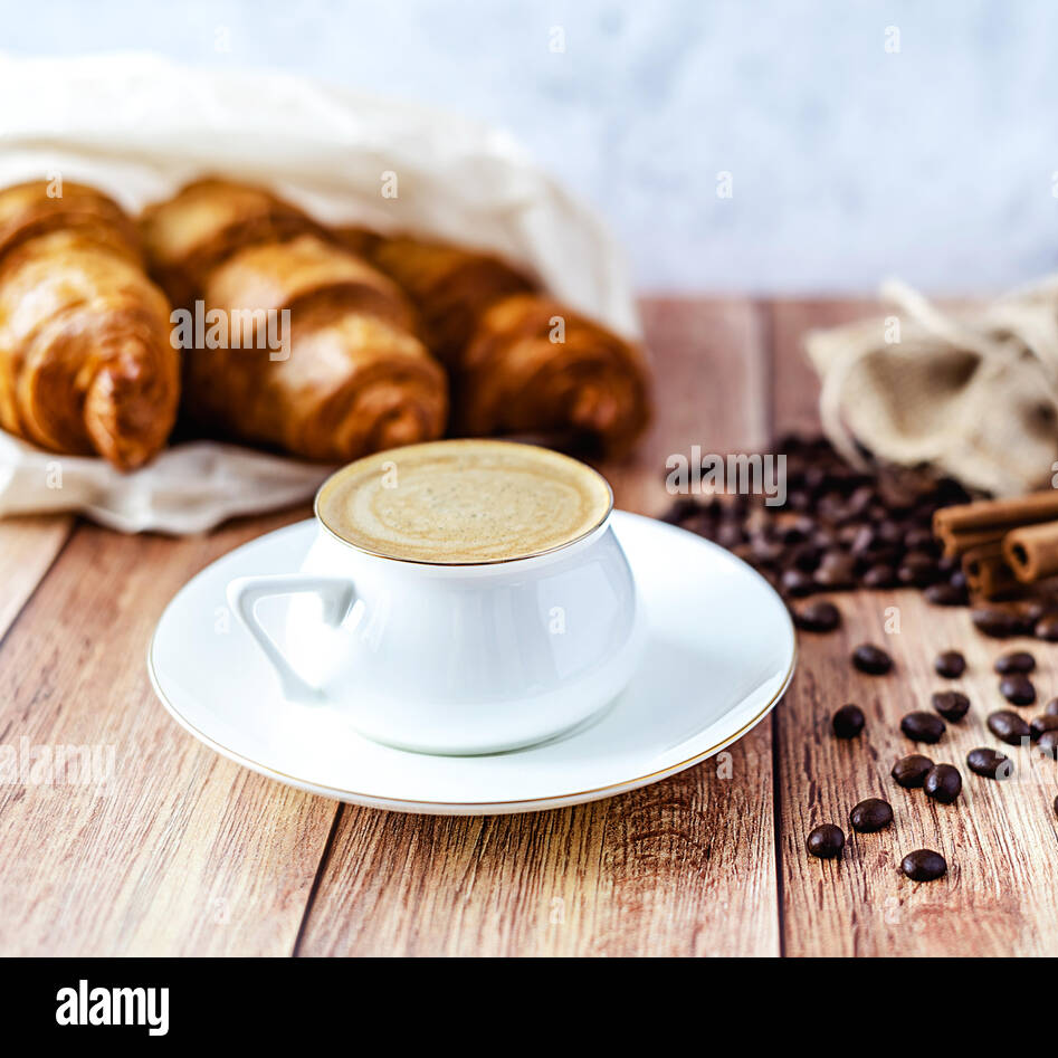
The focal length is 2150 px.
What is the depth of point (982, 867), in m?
0.45
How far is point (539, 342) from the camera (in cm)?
62.6
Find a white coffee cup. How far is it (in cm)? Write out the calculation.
Location: (454, 641)
Endpoints: (247, 629), (642, 641)
Apparent size = √((642 − 247)² + (641 − 629)²) = 395 px
True size ≈ 8.1 cm
Depth = focal length × true size ÷ apparent size = 2150 × 8.1 ÷ 395 = 44.1 cm
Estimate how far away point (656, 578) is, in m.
0.51
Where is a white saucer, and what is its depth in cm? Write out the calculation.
Location: (591, 760)
Endpoints: (164, 704), (792, 669)
Apparent size = √((792 − 164)² + (704 − 669)²) = 629 px
True size ≈ 13.4 cm
Depth = focal length × true size ÷ apparent size = 2150 × 13.4 ÷ 629 = 45.8 cm
